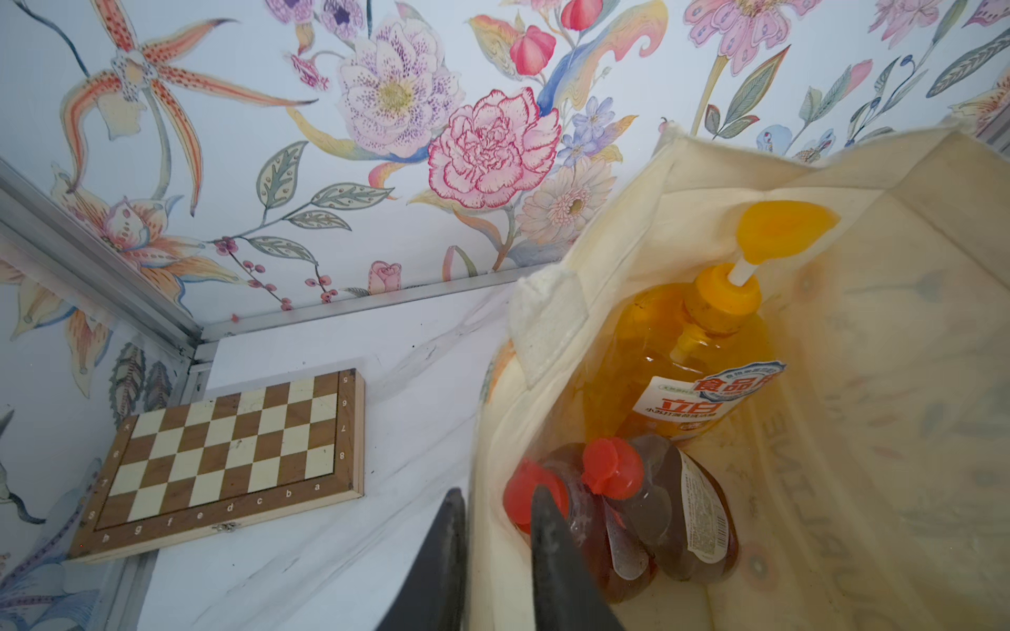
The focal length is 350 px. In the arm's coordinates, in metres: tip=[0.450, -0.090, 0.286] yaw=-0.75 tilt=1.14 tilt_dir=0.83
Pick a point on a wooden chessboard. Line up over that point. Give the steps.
Wooden chessboard: pixel (233, 461)
Spot straight below the gripper: (507, 577)
Error right in the image ≈ -0.265 m
Error up in the image ≈ 0.083 m
Image right, in the arm's axes = (cos(yaw), sin(yaw)) = (cos(-0.75), sin(-0.75)) = (0.732, -0.682)
Image up, in the arm's axes = (-sin(yaw), cos(yaw)) = (0.682, 0.732)
Move = error right * image right + error up * image up = -0.265 * (0.732, -0.682) + 0.083 * (0.682, 0.732) = (-0.137, 0.241) m
New position = tip + move = (0.450, -0.090) + (-0.137, 0.241) = (0.313, 0.151) m
Length of the move = sqrt((-0.137)^2 + 0.241^2) = 0.277 m
Lined up already (within 0.02 m)? 0.277 >= 0.02, so no
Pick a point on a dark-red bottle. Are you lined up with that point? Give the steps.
Dark-red bottle: pixel (584, 509)
Spot straight below the gripper: (507, 577)
Error right in the image ≈ 0.046 m
Error up in the image ≈ 0.022 m
Image right, in the arm's axes = (cos(yaw), sin(yaw)) = (cos(-0.75), sin(-0.75)) = (0.732, -0.682)
Image up, in the arm's axes = (-sin(yaw), cos(yaw)) = (0.682, 0.732)
Move = error right * image right + error up * image up = 0.046 * (0.732, -0.682) + 0.022 * (0.682, 0.732) = (0.049, -0.015) m
New position = tip + move = (0.450, -0.090) + (0.049, -0.015) = (0.499, -0.105) m
Length of the move = sqrt(0.049^2 + (-0.015)^2) = 0.051 m
Lined up (within 0.02 m)? 0.051 >= 0.02, so no
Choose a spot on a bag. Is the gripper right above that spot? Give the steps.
Bag: pixel (857, 461)
Spot straight below the gripper: (507, 577)
Error right in the image ≈ 0.199 m
Error up in the image ≈ 0.040 m
Image right, in the arm's axes = (cos(yaw), sin(yaw)) = (cos(-0.75), sin(-0.75)) = (0.732, -0.682)
Image up, in the arm's axes = (-sin(yaw), cos(yaw)) = (0.682, 0.732)
Move = error right * image right + error up * image up = 0.199 * (0.732, -0.682) + 0.040 * (0.682, 0.732) = (0.173, -0.106) m
New position = tip + move = (0.450, -0.090) + (0.173, -0.106) = (0.623, -0.196) m
Length of the move = sqrt(0.173^2 + (-0.106)^2) = 0.203 m
Lined up (within 0.02 m)? 0.203 >= 0.02, so no
